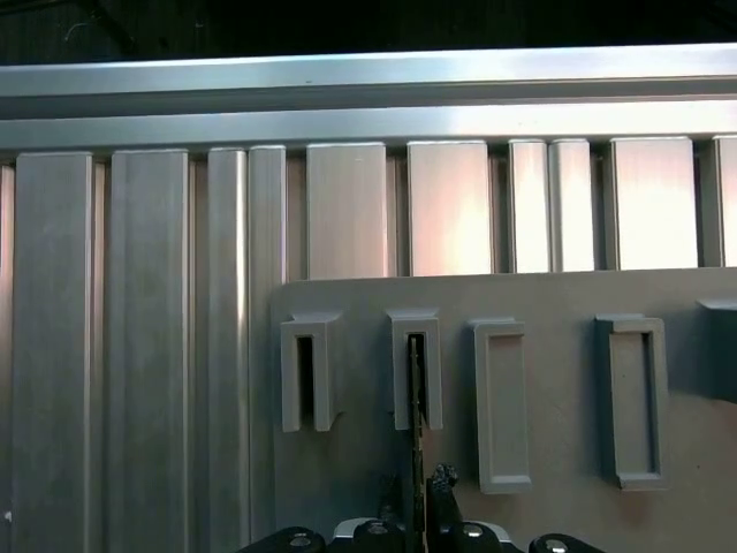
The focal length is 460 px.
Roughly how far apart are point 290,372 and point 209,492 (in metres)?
0.069

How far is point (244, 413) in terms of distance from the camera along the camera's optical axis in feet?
0.577

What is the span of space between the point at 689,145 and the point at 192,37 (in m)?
1.065

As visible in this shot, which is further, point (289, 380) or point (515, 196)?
point (515, 196)

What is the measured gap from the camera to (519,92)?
178mm

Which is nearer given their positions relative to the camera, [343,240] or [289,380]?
[289,380]

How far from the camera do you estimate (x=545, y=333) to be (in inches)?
6.64

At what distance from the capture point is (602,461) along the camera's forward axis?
16.7 cm

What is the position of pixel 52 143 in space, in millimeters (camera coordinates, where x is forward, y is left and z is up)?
(178, 124, 55)

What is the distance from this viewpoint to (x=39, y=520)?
177 millimetres

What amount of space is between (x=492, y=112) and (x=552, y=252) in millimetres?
59

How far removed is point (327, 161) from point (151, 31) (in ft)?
3.460

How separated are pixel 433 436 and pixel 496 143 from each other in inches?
4.51

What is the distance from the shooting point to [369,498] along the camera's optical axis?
17.0cm

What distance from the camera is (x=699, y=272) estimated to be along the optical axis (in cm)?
17.0

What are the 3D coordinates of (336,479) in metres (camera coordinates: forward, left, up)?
(0.170, 0.011, -0.074)

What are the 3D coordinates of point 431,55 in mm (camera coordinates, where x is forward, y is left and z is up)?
(177, -25, 88)

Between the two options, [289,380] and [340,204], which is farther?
[340,204]

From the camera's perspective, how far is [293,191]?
0.179 m

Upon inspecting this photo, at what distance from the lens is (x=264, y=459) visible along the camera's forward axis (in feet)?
0.576

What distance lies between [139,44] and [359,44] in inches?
18.93
